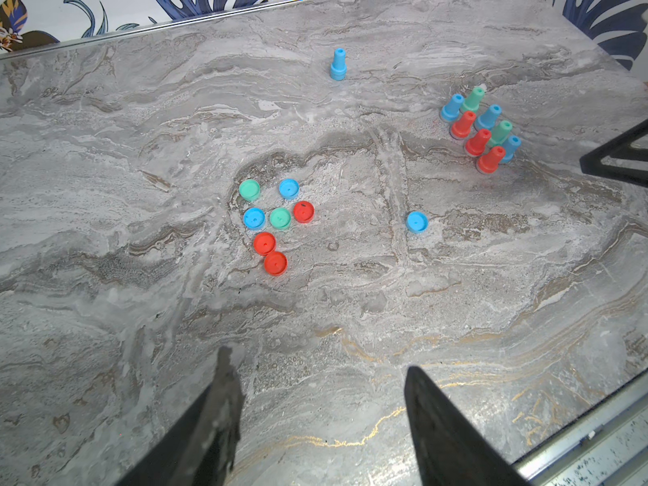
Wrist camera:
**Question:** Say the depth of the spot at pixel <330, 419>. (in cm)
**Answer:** Around 26.8 centimeters.

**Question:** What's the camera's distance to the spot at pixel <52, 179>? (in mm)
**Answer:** Looks like 341 millimeters.

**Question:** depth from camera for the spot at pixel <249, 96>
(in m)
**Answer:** Approximately 0.410 meters.

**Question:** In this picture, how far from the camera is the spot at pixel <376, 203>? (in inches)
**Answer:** Depth: 14.0 inches.

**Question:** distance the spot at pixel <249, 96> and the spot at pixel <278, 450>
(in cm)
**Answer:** Around 42.4 centimeters.

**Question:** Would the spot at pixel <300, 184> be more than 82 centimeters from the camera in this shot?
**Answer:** no

